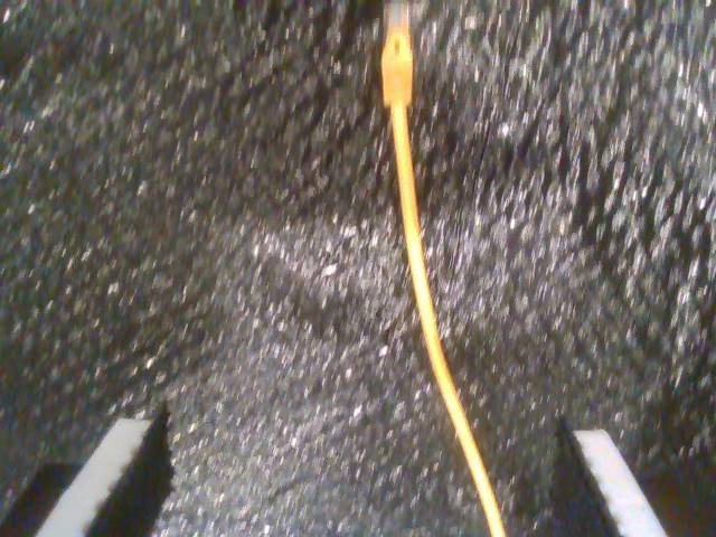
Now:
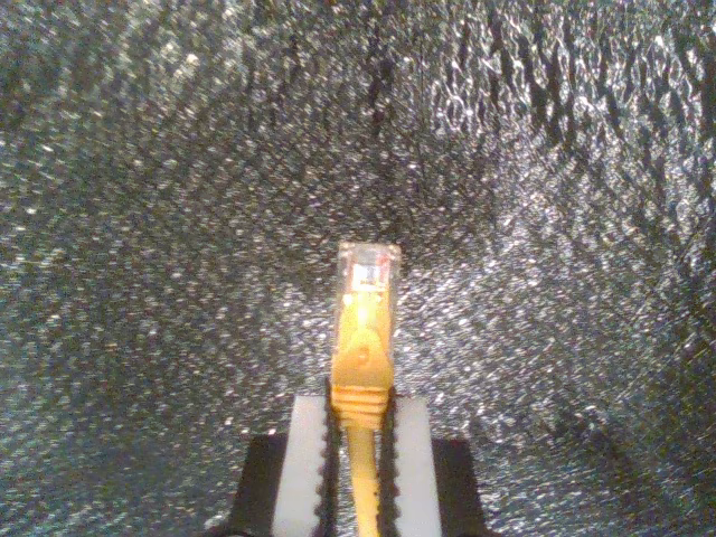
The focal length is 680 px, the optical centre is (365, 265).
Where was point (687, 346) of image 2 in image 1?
[652, 452]
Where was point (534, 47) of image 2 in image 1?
[593, 155]
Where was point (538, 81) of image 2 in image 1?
[588, 187]
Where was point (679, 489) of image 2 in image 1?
out of view
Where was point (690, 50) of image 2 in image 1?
out of view
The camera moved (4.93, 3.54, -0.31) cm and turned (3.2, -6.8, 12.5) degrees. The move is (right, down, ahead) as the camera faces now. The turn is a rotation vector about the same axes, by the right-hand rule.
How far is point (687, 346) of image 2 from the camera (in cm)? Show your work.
Same point in image 1: (652, 452)
Lens distortion: small
Without the rotation = (652, 452) rotated by (-3.2, 6.8, -12.5) degrees = (799, 425)
Parallax in x = 799 - 687 = 112 px
Pixels from centre = 799 - 365 = 434 px
Depth = (focal length · move right - pixels from centre · move ahead) / parallax = (680 · 4.93 - 434 · (-0.31)) / 112 = (3352.4 - (-134.54)) / 112 = 3486.94 / 112 = 31.1 cm
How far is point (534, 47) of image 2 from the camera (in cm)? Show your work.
Same point in image 1: (593, 155)
Lens distortion: small
Without the rotation = (593, 155) rotated by (-3.2, 6.8, -12.5) degrees = (657, 132)
Parallax in x = 657 - 534 = 123 px
Pixels from centre = 657 - 365 = 292 px
Depth = (focal length · move right - pixels from centre · move ahead) / parallax = (680 · 4.93 - 292 · (-0.31)) / 123 = (3352.4 - (-90.52)) / 123 = 3442.92 / 123 = 28.0 cm
